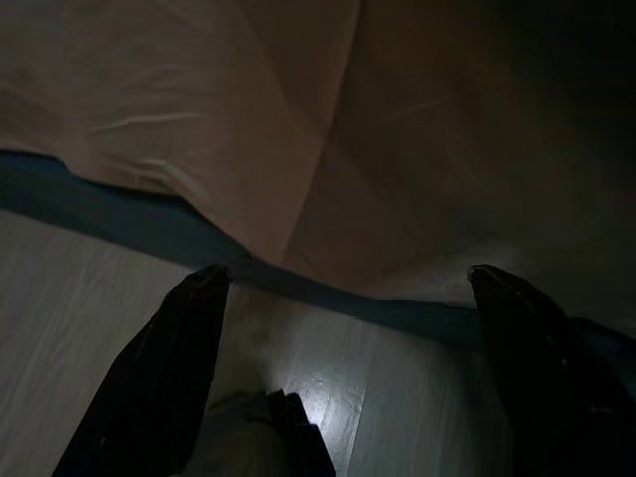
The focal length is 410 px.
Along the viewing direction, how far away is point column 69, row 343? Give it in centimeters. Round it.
~48 centimeters
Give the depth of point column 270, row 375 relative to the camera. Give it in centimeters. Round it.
~49 centimeters
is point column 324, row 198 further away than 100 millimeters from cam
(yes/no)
yes
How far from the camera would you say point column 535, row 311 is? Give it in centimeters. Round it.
~8 centimeters
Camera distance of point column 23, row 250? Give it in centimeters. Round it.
~51 centimeters
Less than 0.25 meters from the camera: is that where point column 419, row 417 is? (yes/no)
no
